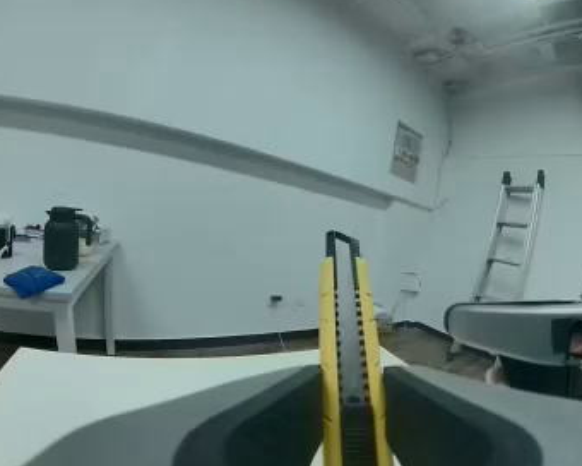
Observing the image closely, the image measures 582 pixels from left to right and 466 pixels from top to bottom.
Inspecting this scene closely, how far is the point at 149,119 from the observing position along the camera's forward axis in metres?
1.458

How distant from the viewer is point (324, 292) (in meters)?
0.134

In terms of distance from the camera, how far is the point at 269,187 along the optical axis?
6.285ft

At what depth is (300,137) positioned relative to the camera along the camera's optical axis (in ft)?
6.153

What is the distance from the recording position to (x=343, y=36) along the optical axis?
1.856m

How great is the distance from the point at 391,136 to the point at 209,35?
5.650 feet

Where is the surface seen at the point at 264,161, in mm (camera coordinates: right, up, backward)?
(-200, 513, -1867)

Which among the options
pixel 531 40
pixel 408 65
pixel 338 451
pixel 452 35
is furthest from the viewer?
pixel 408 65

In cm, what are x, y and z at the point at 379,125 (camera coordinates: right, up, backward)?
(77.2, 98.8, -215.4)

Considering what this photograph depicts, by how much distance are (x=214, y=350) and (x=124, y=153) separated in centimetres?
146.4

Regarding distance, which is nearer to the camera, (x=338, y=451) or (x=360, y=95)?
(x=338, y=451)

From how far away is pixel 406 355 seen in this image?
207.6 centimetres

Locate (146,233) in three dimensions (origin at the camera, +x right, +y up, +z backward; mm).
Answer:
(-926, -3, -1610)

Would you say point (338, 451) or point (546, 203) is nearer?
point (338, 451)

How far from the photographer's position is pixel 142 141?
1517mm

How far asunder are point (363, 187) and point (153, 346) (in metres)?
2.097

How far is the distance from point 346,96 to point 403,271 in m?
1.910

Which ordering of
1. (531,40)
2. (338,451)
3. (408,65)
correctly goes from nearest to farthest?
(338,451), (531,40), (408,65)

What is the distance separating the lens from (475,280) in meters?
2.123

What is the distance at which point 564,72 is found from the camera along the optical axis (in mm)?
1381

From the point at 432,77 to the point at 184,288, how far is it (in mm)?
3198

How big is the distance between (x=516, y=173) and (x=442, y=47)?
57.87 inches

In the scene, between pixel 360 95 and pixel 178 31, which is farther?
pixel 360 95
